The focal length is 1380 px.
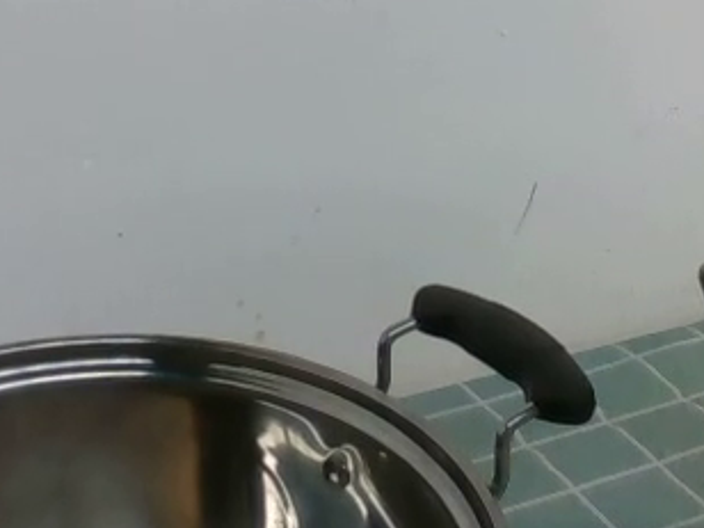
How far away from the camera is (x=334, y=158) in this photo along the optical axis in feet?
2.110

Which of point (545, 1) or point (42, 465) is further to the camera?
point (545, 1)

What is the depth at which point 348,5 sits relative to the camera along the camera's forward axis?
2.002ft

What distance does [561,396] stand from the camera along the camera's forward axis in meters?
0.430

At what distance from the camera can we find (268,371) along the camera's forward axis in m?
0.490

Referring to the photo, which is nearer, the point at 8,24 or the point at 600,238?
the point at 8,24

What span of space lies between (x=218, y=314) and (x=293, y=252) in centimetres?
4.6

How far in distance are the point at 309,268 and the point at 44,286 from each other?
12.6cm

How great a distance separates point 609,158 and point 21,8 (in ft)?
1.027

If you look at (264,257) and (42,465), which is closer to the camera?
(42,465)

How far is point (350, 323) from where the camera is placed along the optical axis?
27.18 inches

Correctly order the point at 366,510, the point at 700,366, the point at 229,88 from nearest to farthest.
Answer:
1. the point at 366,510
2. the point at 229,88
3. the point at 700,366

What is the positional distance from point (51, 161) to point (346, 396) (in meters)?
0.187

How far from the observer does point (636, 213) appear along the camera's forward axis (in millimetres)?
738

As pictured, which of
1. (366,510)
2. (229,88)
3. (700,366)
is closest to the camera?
(366,510)

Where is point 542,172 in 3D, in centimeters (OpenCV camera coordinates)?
(9.7, -4.7, 69.9)

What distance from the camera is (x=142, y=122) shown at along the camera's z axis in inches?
23.40

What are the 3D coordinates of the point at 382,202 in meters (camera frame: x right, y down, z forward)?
(0.015, -0.030, 0.666)

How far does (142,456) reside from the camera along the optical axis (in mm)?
507

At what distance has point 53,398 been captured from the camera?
1.617ft

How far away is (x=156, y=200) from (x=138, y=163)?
0.020m

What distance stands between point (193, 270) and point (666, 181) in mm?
266

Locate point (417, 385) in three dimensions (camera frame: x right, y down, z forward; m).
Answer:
(0.034, 0.064, 0.731)
